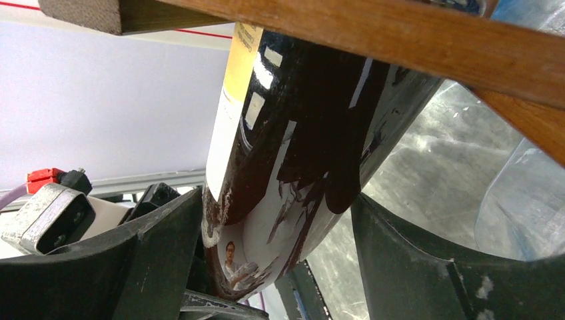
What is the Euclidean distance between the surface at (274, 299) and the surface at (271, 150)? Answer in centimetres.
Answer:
51.2
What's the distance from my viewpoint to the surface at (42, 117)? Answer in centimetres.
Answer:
52.2
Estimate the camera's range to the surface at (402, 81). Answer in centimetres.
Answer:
8.1
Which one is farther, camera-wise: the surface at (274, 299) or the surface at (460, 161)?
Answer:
surface at (274, 299)
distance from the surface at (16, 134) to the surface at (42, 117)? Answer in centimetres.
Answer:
6.1
